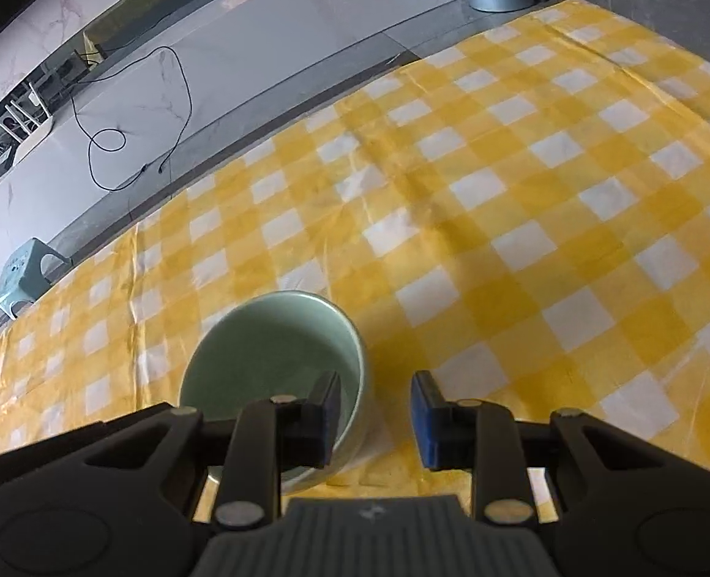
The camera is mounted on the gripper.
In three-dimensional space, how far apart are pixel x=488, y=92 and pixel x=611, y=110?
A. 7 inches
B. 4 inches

B

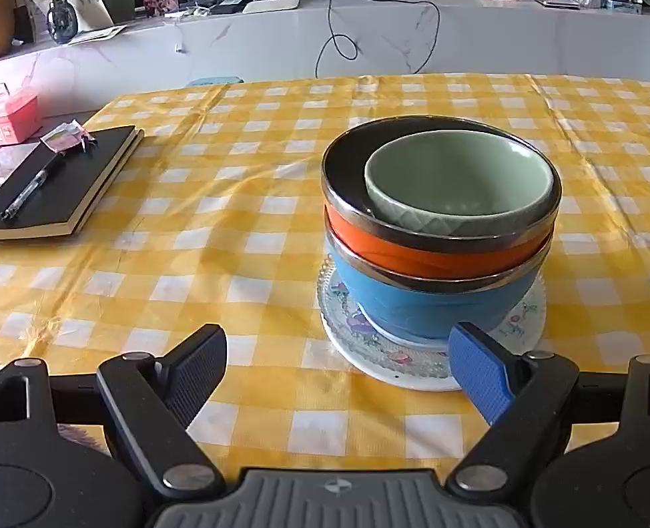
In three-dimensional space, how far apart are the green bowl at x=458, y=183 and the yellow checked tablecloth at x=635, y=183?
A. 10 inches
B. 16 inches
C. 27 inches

A

